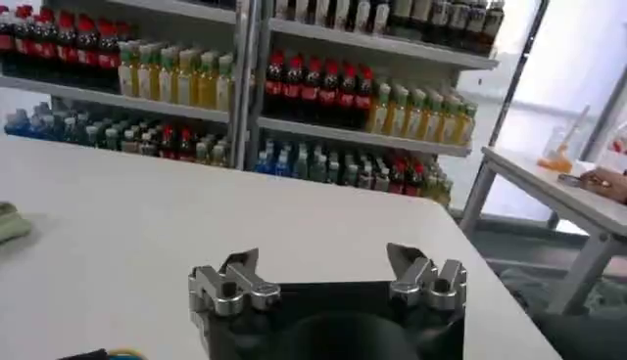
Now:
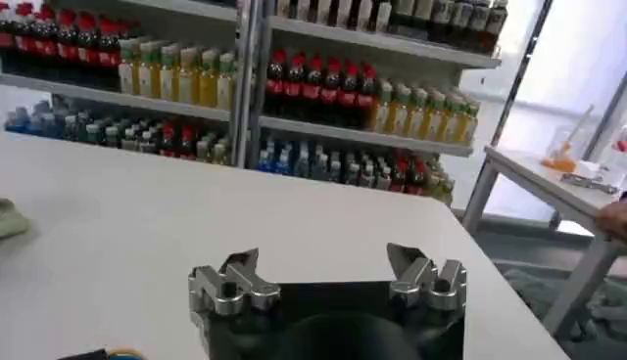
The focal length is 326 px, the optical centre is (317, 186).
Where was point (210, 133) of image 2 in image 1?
[209, 134]
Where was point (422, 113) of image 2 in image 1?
[420, 114]
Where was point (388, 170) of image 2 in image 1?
[386, 171]
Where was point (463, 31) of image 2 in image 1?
[461, 33]
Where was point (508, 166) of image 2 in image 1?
[506, 167]
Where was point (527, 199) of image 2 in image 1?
[524, 199]
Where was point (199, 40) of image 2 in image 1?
[198, 42]
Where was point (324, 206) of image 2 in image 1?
[322, 208]
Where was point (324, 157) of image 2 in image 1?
[323, 158]
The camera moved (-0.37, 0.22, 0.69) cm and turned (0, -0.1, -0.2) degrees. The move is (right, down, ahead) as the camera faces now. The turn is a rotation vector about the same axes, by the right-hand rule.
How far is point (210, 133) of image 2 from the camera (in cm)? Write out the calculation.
In image 1: (209, 134)
Lens distortion: small
Without the rotation = (209, 134) rotated by (0, 0.1, 0.2) degrees = (210, 134)
Parallax in y = 134 − 133 = 1 px, too small to triangulate
Estimated depth ≈ 142.7 cm
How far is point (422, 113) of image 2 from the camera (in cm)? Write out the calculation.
In image 1: (420, 114)
Lens distortion: small
Without the rotation = (420, 114) rotated by (0, 0.1, 0.2) degrees = (421, 114)
Parallax in x = 421 − 422 = -1 px, too small to triangulate
Estimated depth ≈ 129.0 cm
